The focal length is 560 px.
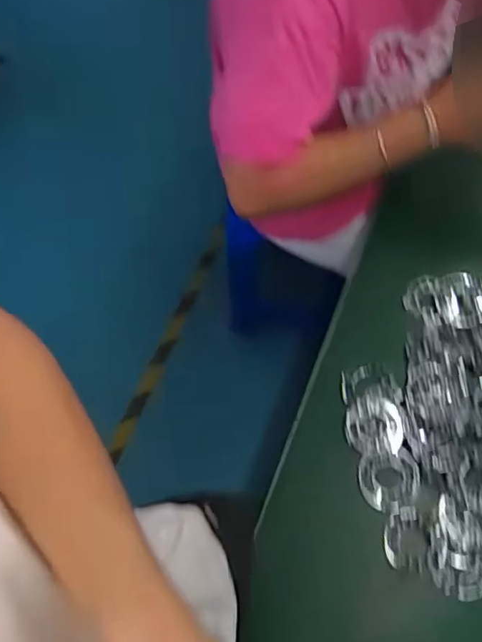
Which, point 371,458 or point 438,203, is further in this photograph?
point 438,203

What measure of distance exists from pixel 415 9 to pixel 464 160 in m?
0.240

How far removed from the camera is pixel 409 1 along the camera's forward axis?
726mm

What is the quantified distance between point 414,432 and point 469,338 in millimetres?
133

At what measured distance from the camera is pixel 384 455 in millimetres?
582

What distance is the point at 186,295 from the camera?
1.757 m

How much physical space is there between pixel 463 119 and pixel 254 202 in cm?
25.6

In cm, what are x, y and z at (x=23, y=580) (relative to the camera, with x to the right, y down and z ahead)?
(-10.5, 12.6, 27.2)

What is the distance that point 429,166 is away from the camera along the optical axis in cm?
66.1

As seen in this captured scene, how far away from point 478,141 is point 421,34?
0.677 ft

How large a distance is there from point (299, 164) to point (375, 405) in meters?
0.279

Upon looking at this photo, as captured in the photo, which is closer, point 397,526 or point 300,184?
point 397,526

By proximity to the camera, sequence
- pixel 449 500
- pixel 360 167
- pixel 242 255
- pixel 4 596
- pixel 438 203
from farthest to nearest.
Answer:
pixel 242 255 > pixel 438 203 > pixel 360 167 > pixel 449 500 > pixel 4 596

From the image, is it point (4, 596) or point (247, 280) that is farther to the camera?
point (247, 280)

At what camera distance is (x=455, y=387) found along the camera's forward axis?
0.590 meters

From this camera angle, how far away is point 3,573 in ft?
0.869

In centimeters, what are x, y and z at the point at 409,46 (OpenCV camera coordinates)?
(22.3, -36.5, 73.5)

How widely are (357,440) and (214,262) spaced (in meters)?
1.160

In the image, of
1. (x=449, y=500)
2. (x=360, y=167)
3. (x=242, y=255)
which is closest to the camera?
(x=449, y=500)

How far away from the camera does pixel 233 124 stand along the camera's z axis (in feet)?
2.615

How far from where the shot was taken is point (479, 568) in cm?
51.9

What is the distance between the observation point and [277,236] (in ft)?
3.276

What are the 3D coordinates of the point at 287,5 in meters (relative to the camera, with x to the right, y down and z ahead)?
(0.053, -0.366, 0.643)
